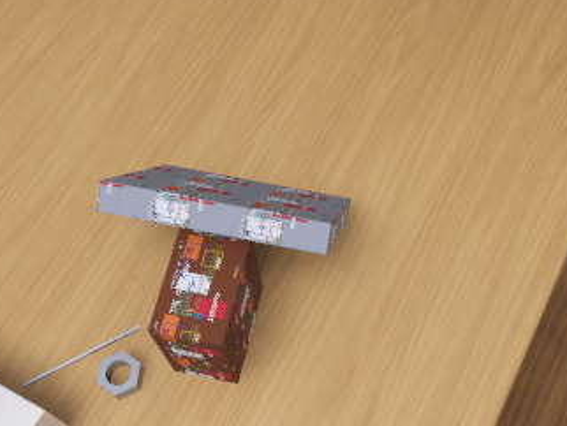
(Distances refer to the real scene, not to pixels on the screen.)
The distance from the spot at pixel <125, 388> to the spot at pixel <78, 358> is 44 mm.
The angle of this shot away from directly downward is 26 degrees.
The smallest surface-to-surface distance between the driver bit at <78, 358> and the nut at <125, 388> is 12 mm.
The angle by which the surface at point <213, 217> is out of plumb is 55 degrees.
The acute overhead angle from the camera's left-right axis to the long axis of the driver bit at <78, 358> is 28 degrees.
